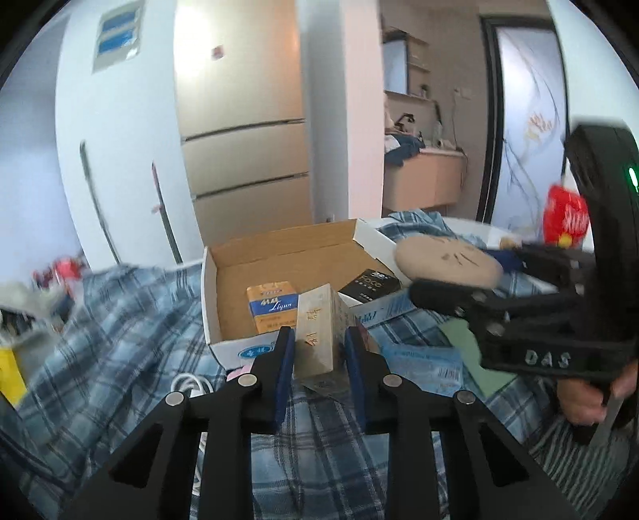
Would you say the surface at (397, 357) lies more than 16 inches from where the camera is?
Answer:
No
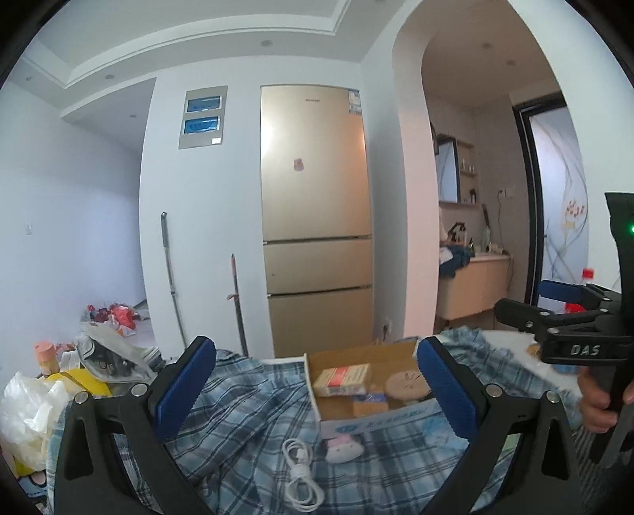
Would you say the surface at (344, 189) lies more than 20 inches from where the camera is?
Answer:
Yes
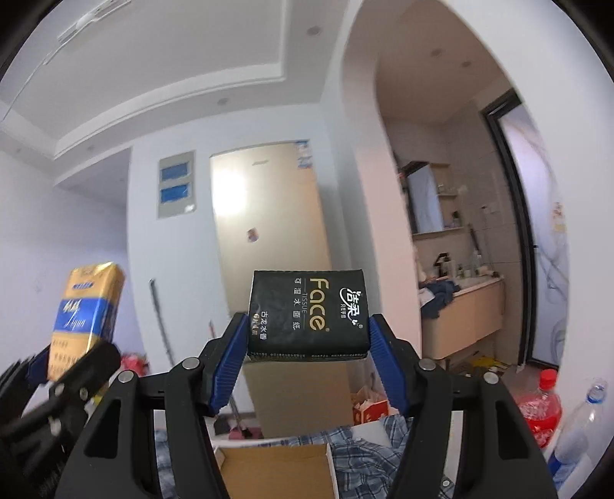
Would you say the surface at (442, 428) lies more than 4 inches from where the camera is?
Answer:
No
